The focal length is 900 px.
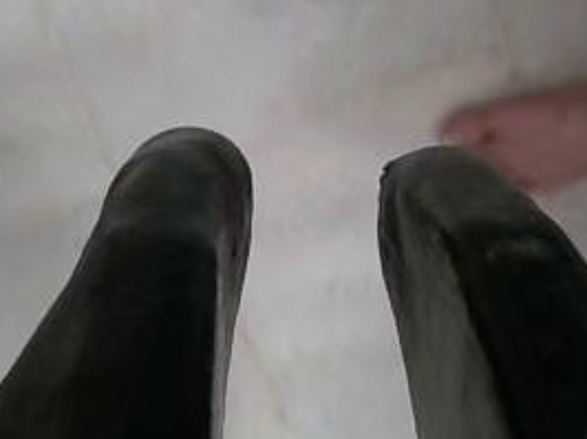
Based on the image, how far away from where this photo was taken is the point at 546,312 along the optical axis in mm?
64

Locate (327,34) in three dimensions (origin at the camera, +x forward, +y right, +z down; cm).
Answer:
(61.9, 2.3, -13.2)

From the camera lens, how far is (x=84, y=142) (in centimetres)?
61.5

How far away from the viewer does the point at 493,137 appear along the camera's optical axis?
62.6cm

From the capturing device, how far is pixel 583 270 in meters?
0.069

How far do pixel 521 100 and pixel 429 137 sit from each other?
7.1cm

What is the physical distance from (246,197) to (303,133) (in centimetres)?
53.9

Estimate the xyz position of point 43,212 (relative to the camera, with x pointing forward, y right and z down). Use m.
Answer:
(0.620, -0.176, -0.006)

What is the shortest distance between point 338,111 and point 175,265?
57.3 cm

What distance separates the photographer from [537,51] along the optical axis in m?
0.644

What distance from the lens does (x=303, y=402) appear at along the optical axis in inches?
26.87

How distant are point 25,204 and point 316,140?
210 mm

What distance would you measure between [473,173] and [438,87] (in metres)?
0.571

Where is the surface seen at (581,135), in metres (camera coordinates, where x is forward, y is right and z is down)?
(0.596, 0.193, -0.057)

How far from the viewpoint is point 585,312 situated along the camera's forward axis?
0.065m

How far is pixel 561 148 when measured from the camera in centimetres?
60.8

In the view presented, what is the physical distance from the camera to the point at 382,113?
64.0 cm

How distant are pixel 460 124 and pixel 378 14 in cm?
10.0
